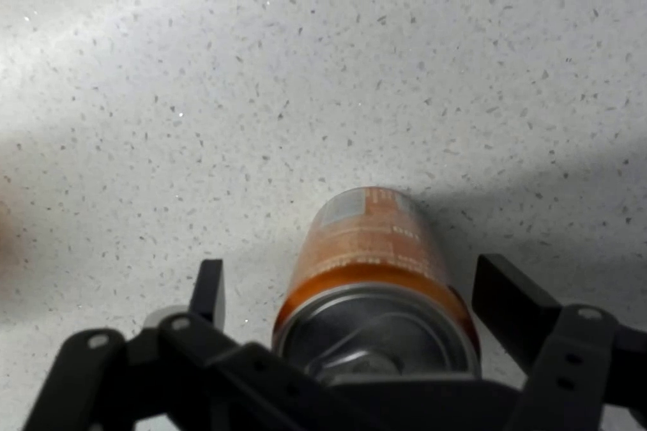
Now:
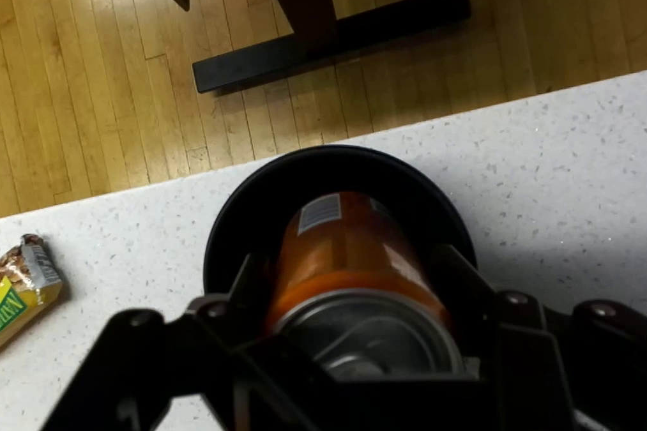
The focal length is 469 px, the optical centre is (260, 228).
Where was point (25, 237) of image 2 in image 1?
out of view
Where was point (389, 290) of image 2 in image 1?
moved
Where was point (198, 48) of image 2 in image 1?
out of view
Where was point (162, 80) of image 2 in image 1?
out of view
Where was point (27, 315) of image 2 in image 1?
out of view
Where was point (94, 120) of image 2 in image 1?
out of view
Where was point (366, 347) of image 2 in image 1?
moved
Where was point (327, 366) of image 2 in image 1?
on the gripper
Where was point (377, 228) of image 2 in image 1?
moved
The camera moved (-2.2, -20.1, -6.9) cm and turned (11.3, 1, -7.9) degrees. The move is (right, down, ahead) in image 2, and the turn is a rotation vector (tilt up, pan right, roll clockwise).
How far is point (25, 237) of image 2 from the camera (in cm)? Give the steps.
Same point in image 1: out of view, so can't triangulate
Estimated depth: about 30.3 cm
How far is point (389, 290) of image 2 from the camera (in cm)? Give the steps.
Same point in image 1: it moved, so can't triangulate
Estimated depth: about 12.3 cm
